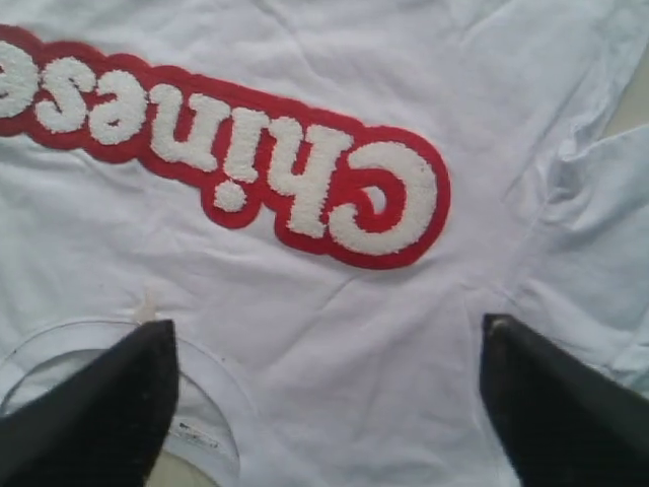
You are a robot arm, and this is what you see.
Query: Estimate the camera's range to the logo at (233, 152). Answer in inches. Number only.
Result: 12.0
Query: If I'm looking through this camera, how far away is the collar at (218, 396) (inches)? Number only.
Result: 12.8
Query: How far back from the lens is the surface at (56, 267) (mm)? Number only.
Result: 326
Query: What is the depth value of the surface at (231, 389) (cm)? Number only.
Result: 32.3
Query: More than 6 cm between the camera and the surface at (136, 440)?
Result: yes
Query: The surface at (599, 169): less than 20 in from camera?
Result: yes
